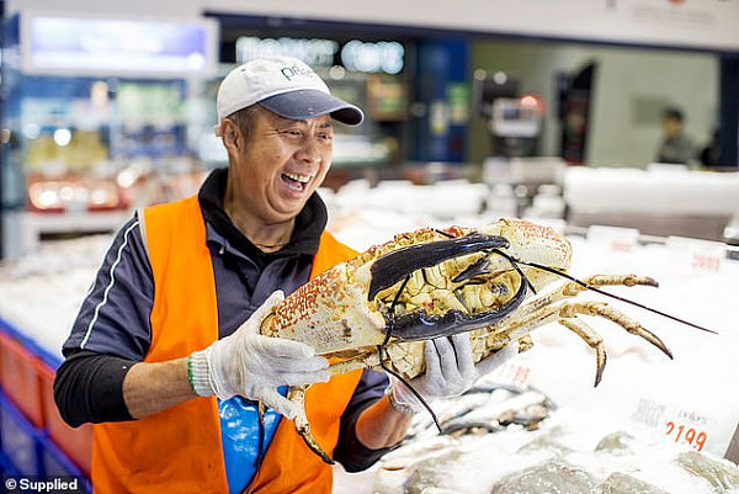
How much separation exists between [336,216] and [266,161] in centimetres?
184

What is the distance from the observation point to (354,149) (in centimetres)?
1115

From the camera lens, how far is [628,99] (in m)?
14.8

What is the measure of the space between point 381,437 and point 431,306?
2.11ft

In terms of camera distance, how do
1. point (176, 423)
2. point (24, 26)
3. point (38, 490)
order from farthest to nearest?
point (24, 26)
point (38, 490)
point (176, 423)

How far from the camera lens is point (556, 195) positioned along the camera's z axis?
495cm

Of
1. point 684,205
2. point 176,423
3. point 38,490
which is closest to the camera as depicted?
point 176,423

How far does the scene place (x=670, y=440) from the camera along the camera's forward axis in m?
2.11

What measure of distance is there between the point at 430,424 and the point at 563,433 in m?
0.38

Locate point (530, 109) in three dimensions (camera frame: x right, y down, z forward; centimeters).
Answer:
(107, -92, 598)

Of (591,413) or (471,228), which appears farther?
(591,413)

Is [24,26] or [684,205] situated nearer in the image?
[684,205]

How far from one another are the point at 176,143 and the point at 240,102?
5.28 metres

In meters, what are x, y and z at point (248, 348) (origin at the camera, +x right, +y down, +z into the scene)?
(-0.21, 0.18, 1.59)

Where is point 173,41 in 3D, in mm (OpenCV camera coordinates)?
(-1419, -1486, 6469)

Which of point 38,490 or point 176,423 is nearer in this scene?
point 176,423

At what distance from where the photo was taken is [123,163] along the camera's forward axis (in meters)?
6.68

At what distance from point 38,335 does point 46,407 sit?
289 mm

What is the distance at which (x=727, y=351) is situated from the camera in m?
2.15

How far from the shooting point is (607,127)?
1480 centimetres

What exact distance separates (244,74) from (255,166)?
0.20 metres

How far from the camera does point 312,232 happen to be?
2.08 m

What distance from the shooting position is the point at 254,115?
1964 mm
